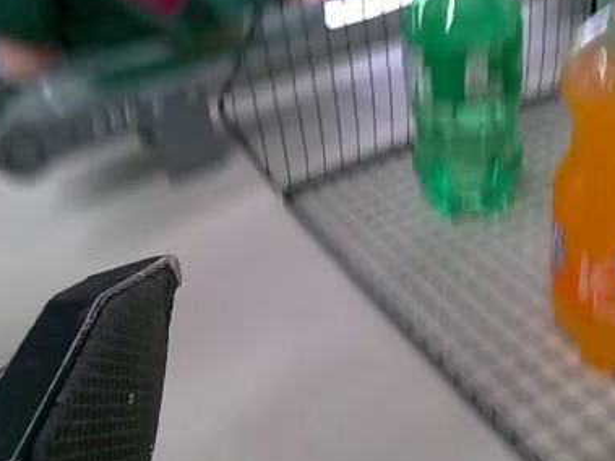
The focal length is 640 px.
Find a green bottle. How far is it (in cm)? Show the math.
Location: (466, 64)
Edges: (403, 57), (521, 57)
Span in the image = 521 - 403 = 118 px
True span ≈ 6.4 cm
Depth = focal length · true span / span in the image = 640 · 6.4 / 118 = 34.7 cm
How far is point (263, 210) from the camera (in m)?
0.425
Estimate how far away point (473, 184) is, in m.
0.376
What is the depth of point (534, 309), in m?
0.305
